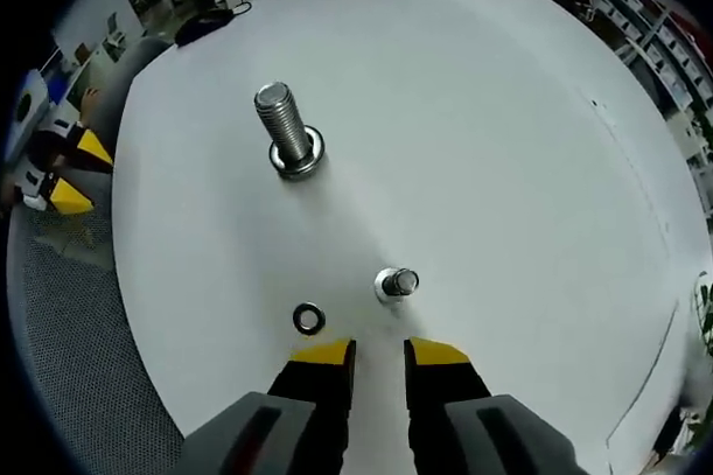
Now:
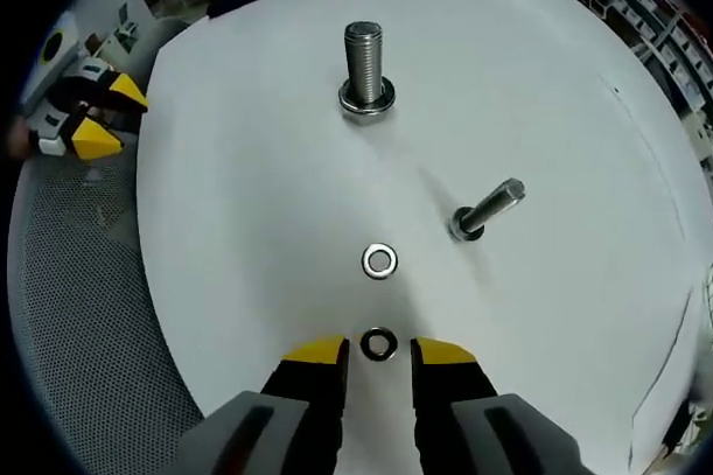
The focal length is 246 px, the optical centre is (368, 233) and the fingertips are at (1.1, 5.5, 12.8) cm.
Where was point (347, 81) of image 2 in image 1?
[272, 142]
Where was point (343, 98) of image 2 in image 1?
[273, 157]
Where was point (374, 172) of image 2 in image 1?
[308, 227]
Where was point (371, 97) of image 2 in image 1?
[299, 154]
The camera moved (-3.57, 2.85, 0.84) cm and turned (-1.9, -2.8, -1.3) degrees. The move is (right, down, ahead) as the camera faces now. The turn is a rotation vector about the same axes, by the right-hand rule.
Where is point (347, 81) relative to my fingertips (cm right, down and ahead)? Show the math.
Same point in image 1: (272, 142)
Lens distortion: too large to triangulate
Depth by eye ≈ 13.9 cm
Right of the camera ≈ -1.4 cm
Down from the camera ≈ -10.0 cm
From the fingertips = (right, down, depth) − fingertips = (-1.4, -10.0, 13.9) − (1.1, 5.5, 12.8) = (-2.5, -15.5, 1.1) cm
Between the fingers? no
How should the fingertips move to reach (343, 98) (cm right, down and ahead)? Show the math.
Same point in image 1: (273, 157)
Lens distortion: too large to triangulate
Depth by eye ≈ 13.8 cm
Right of the camera ≈ -1.6 cm
Down from the camera ≈ -8.5 cm
From the fingertips = (right, down, depth) − fingertips = (-1.6, -8.5, 13.8) − (1.1, 5.5, 12.8) = (-2.7, -14.0, 1.0) cm
Between the fingers? no
